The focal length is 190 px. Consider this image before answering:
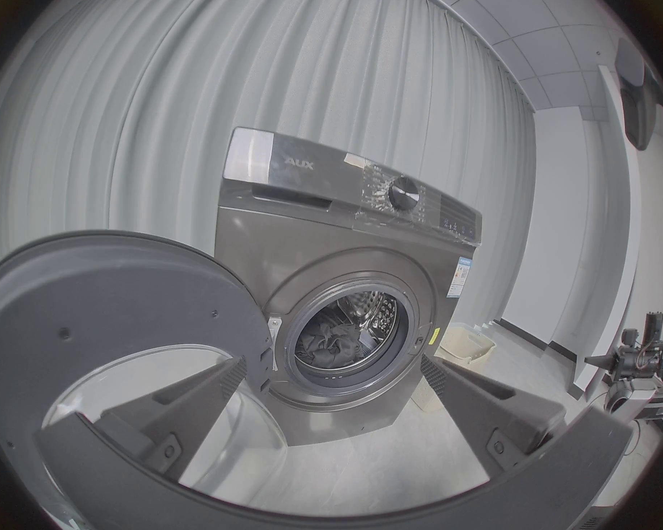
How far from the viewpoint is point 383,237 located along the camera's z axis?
331mm

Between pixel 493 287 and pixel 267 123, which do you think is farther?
pixel 493 287

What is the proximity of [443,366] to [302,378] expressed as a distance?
0.406 meters

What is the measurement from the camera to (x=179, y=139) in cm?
54.0

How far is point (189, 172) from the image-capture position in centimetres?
58.7

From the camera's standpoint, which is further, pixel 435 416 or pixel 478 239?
pixel 435 416

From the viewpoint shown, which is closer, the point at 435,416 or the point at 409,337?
the point at 409,337

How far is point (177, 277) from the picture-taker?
0.117 meters

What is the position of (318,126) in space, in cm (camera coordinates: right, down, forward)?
(-5.8, -61.2, 71.1)

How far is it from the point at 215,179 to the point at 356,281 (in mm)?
706

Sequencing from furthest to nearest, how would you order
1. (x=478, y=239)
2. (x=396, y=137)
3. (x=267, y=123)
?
1. (x=396, y=137)
2. (x=267, y=123)
3. (x=478, y=239)

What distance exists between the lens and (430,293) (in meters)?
0.422

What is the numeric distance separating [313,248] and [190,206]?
2.139ft

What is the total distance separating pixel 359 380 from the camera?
1.532 ft

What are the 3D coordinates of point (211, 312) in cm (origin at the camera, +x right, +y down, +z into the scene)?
(-11.4, 4.5, 15.6)

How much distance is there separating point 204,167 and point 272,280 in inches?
25.33

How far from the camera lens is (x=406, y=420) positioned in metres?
0.634

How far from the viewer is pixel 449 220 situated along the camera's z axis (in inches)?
14.33

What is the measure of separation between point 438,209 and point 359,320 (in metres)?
0.555

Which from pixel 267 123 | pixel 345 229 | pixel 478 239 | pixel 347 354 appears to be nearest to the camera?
pixel 345 229

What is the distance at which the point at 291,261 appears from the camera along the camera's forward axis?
300 mm

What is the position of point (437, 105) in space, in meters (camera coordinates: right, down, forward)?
(0.630, -0.949, 0.805)

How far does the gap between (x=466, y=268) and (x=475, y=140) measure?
120.9cm
